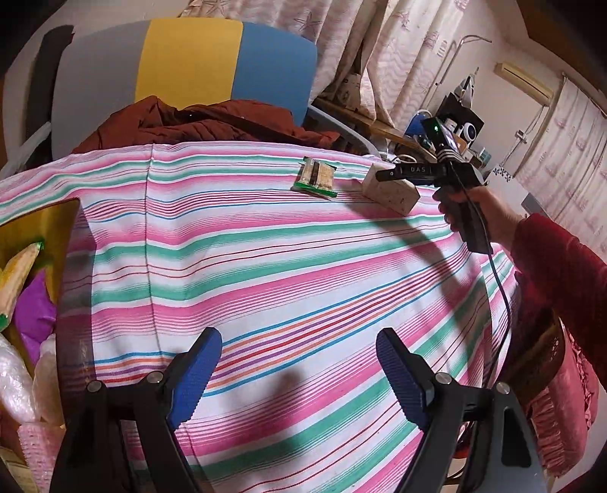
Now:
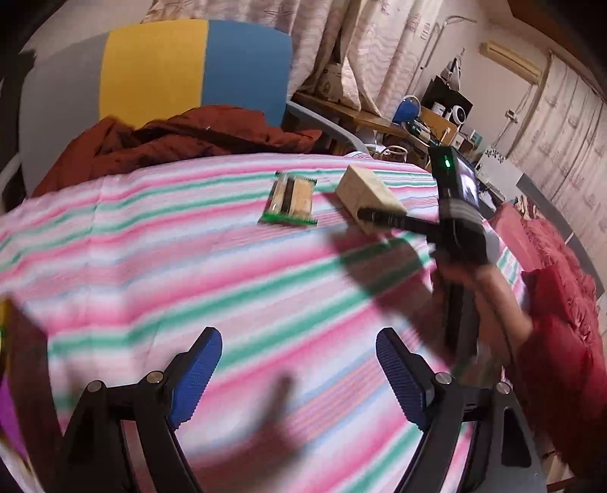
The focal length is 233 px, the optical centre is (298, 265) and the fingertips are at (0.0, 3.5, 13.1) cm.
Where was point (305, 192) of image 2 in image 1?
[328, 173]
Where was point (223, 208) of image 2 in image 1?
[261, 176]
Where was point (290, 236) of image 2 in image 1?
[316, 201]
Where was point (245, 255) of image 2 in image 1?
[280, 208]
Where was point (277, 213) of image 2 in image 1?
[306, 183]
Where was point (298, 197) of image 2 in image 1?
[322, 175]
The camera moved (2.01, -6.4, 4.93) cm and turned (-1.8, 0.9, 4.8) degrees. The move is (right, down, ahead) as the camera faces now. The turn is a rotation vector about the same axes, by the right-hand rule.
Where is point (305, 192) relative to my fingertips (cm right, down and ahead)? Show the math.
Match in image 1: (328, 173)
Lens distortion: too large to triangulate
Estimated depth ≈ 30.0 cm
Right of the camera ≈ 1.0 cm
Down from the camera ≈ -9.7 cm
From the fingertips = (right, down, depth) - fingertips = (1.0, -9.7, 30.0) - (0.0, 3.5, 13.1) = (1.0, -13.2, 16.9) cm
Between the fingers? no
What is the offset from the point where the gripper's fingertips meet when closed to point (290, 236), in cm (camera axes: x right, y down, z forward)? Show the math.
Match in image 1: (316, 201)
Lens distortion: small
Corrected for the turn = (316, 201) rotated by (1.8, -0.9, -4.8) degrees = (307, 192)
Shift in y = 192 - 236 = -44 px
Pixels from centre = 192 - 265 = -73 px
Depth = (focal length × move down - pixels from centre × move ahead) / shift = (233 × (-6.4) - (-73) × 4.93) / (-44) = (-1491.2 - (-359.89)) / (-44) = -1131.31 / (-44) = 25.7 cm
Right of the camera = (x - centre x) × depth / focal length = (290 - 298) × 25.7 / 233 = -0.9 cm
Down from the camera = (y - centre y) × depth / focal length = (236 - 265) × 25.7 / 233 = -3.2 cm
From the fingertips = (right, down, depth) - fingertips = (-0.9, -3.2, 25.7) - (0.0, 3.5, 13.1) = (-0.9, -6.7, 12.6) cm
Between the fingers? no
